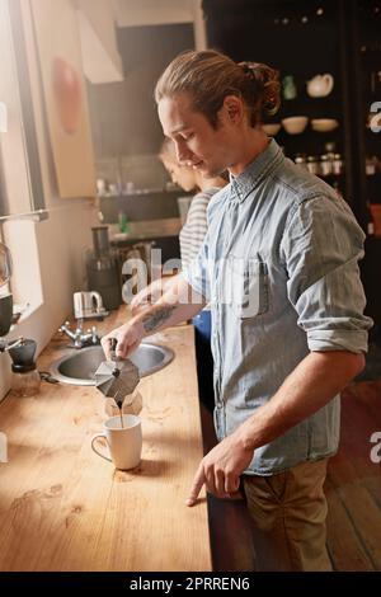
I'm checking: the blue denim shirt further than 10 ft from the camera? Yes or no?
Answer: no
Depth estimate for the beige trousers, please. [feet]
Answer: 5.7 ft
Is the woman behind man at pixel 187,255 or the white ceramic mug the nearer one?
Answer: the white ceramic mug
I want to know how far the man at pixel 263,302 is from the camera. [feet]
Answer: 5.3 ft
